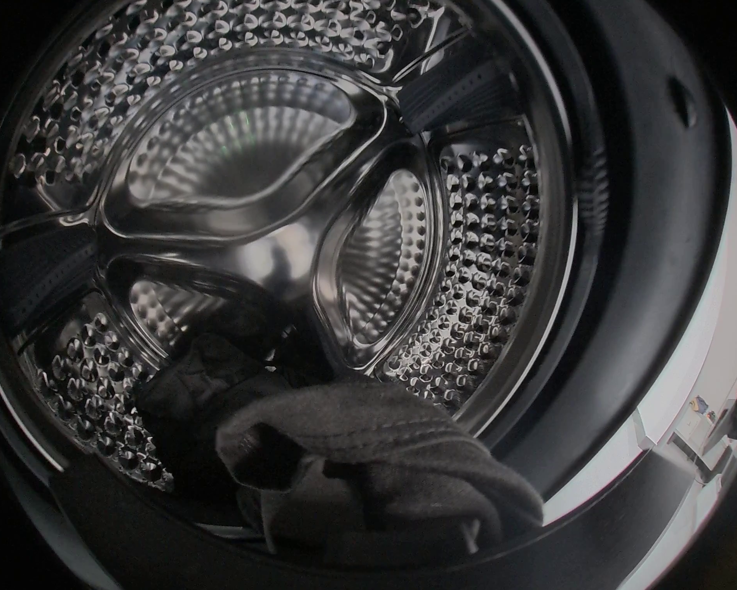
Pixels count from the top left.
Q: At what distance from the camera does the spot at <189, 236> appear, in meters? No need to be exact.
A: 0.17 meters from the camera.
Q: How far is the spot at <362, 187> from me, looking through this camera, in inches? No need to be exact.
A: Its depth is about 9 inches.
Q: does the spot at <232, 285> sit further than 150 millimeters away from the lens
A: Yes.
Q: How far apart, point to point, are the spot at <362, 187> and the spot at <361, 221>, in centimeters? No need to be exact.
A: My estimate is 5 centimeters.
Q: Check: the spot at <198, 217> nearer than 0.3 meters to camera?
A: Yes.
